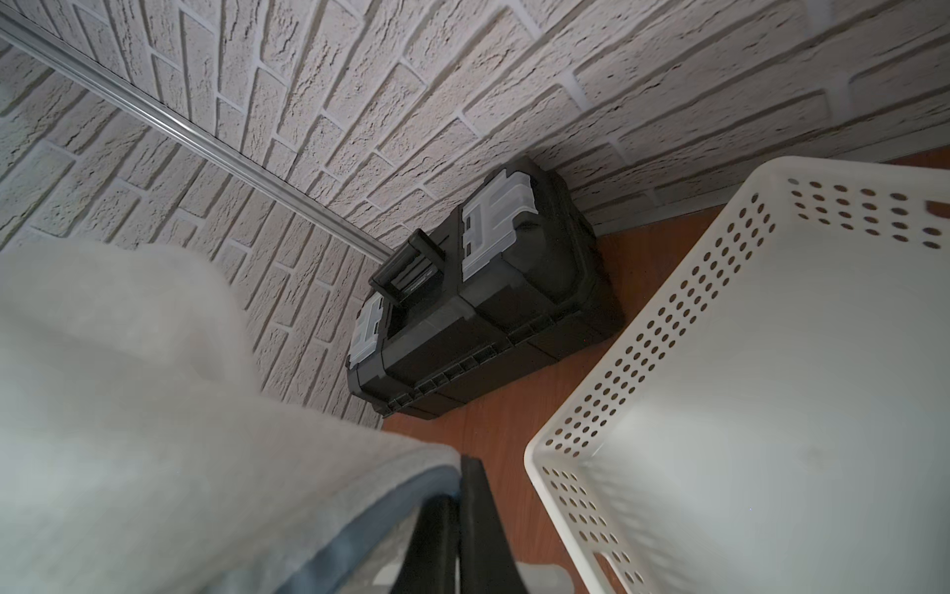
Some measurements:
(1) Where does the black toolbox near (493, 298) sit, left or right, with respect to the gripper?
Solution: right
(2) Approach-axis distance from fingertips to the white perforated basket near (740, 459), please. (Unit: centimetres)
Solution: 12.7 centimetres
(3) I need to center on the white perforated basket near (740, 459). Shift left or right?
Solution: right
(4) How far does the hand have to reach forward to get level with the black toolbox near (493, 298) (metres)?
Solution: 0.255 metres
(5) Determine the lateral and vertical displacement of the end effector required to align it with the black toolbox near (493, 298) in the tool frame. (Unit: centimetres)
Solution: right: 3.4 centimetres, down: 7.8 centimetres
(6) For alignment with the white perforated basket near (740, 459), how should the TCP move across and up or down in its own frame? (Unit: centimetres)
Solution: right: 23.0 centimetres, down: 14.9 centimetres
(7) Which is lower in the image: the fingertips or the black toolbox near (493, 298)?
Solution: the fingertips
